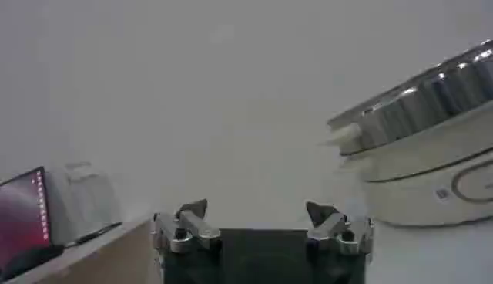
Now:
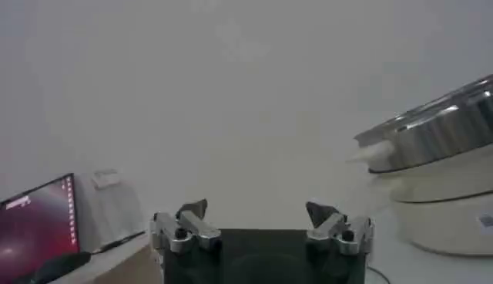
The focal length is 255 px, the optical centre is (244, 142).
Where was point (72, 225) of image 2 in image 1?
[43, 220]
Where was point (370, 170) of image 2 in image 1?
[341, 153]
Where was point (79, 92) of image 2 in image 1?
[48, 82]
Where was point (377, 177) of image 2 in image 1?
[347, 159]
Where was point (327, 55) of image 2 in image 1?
[302, 45]
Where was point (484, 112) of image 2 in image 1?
[439, 93]
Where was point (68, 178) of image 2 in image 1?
[39, 172]
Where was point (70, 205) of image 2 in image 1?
[41, 199]
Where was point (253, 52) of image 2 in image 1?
[228, 41]
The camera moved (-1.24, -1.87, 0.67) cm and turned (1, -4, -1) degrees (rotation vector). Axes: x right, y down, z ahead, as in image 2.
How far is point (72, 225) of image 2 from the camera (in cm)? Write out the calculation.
Same point in image 1: (43, 220)
Lens distortion: small
Without the rotation = (43, 220) rotated by (-1, 4, 1) degrees = (68, 218)
Shift in y = 218 - 225 = -7 px, too small to triangulate
Estimated depth ≈ 68.1 cm
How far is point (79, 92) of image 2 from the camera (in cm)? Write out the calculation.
Same point in image 1: (48, 82)
Lens distortion: small
Without the rotation = (48, 82) rotated by (-1, 4, 1) degrees = (77, 86)
Shift in y = 86 - 92 = -6 px, too small to triangulate
Estimated depth ≈ 70.8 cm
